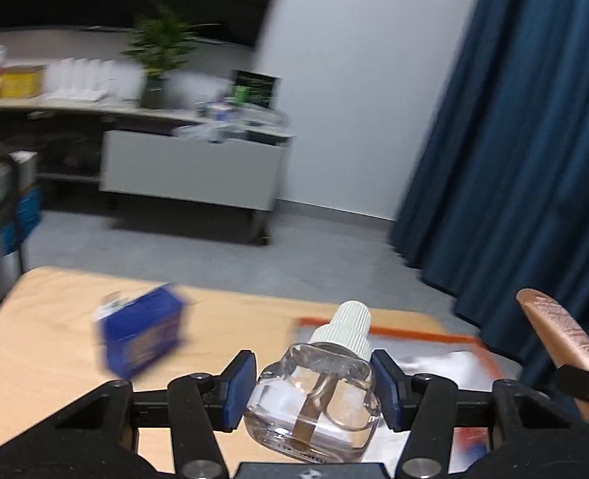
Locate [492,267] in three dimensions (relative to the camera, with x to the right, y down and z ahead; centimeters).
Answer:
(77.2, 9.7, 130.1)

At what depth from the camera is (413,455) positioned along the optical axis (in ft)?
0.20

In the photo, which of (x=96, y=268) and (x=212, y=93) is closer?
(x=96, y=268)

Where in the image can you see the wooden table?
(40,333)

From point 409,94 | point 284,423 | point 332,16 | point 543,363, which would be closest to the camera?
point 284,423

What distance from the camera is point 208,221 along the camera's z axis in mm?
1584

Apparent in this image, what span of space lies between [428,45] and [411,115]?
38.4 centimetres

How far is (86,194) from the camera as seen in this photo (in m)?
1.50

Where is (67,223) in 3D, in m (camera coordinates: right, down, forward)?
(-0.889, -0.083, 1.260)

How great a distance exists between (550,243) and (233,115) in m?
1.25

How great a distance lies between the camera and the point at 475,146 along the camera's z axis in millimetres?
1432

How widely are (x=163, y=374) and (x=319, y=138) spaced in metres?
1.59

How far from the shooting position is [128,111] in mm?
1214

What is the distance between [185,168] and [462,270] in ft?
3.93

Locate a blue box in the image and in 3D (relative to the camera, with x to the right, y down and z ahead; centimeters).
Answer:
(140,336), at (-13.2, 8.0, 28.9)

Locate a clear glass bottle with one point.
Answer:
(314, 401)

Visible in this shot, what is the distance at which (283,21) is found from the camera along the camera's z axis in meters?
1.46

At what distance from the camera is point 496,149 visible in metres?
1.34

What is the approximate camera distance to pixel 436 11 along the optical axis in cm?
150.5
